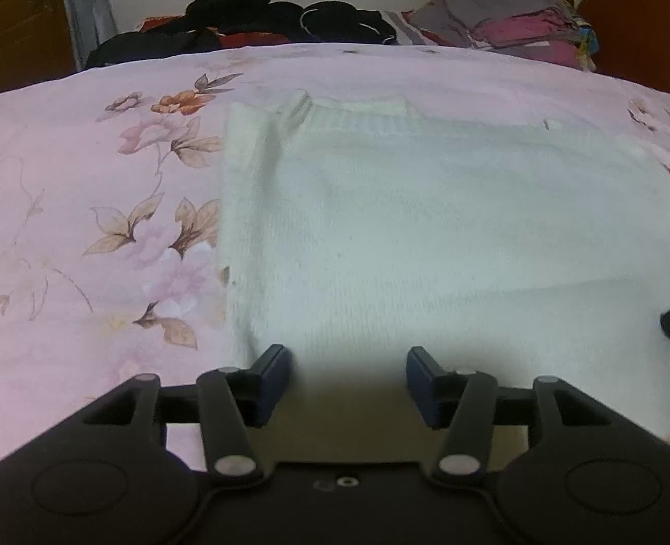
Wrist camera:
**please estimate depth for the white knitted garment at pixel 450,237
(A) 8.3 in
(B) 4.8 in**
A

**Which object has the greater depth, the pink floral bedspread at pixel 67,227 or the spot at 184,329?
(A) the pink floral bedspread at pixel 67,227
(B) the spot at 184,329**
A

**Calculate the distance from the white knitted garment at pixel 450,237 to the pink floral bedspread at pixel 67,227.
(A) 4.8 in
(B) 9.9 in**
B

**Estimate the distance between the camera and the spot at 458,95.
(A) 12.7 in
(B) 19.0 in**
A

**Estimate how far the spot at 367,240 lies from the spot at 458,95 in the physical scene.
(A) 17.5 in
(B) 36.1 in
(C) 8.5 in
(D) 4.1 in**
C

